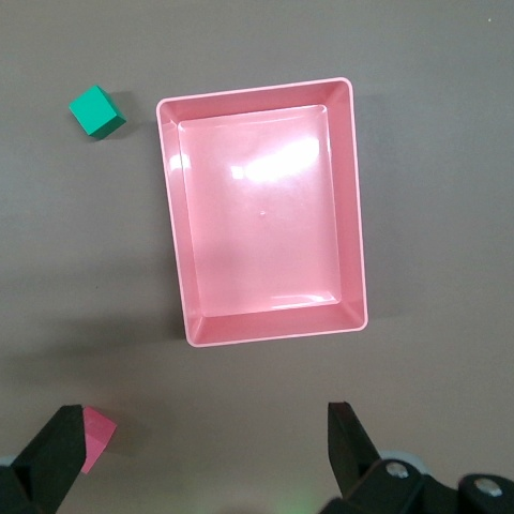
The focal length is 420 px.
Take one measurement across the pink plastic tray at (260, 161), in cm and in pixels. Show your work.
Physical span ≈ 32.4 cm
Edge pixels: (253, 89), (279, 337)
Span in the image = √((279 - 253)² + (337 - 89)²) = 249 px
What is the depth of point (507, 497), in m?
0.091
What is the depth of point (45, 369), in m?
0.668
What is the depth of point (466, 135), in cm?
59.6
